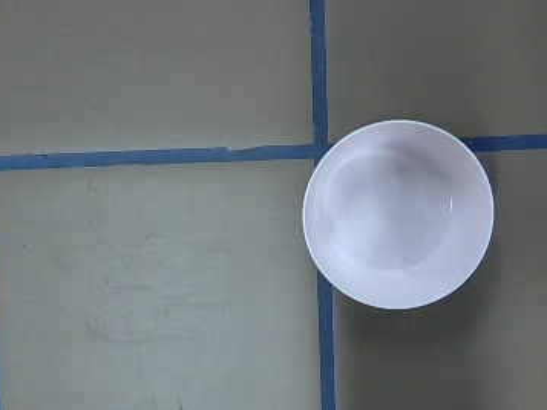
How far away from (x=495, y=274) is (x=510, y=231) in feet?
0.103

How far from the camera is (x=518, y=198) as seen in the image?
482mm

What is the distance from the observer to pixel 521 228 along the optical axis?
0.484 metres

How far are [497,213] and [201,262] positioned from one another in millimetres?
207

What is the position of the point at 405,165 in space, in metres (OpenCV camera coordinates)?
(0.090, -0.027, 0.481)

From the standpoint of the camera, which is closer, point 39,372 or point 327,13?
point 327,13

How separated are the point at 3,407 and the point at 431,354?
309 millimetres

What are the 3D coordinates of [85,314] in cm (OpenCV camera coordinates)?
(-13.3, 7.8, 50.2)

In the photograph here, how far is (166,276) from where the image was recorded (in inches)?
19.57

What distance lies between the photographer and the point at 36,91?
1.599 feet

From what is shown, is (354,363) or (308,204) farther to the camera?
(354,363)

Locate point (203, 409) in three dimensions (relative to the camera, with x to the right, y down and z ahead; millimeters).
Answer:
(-50, 147, 506)

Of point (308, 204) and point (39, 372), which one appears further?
point (39, 372)

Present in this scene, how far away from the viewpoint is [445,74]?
0.476 meters

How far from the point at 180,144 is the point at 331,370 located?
0.628ft

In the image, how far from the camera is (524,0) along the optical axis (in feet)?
1.539

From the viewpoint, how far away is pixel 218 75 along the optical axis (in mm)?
482

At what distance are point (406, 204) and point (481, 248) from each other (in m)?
0.063

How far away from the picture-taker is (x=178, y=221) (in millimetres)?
493

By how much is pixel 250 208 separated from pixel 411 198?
11.1 cm

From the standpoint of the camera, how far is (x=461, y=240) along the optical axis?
0.463 metres
